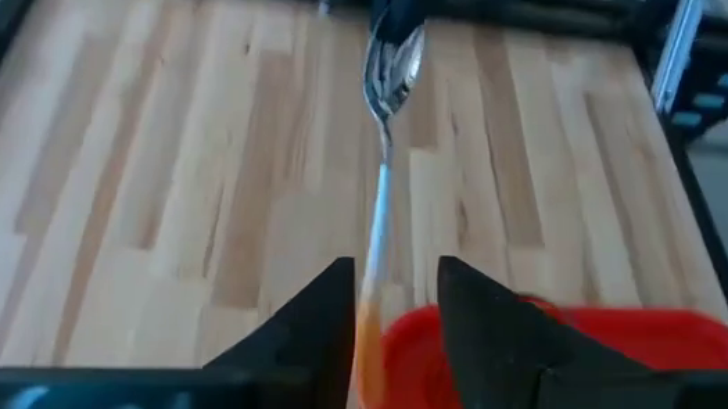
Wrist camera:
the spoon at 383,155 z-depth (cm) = 45.5
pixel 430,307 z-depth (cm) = 36.9
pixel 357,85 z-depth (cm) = 49.6
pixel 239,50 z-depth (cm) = 49.2
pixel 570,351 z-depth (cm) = 6.3
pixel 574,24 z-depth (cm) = 58.6
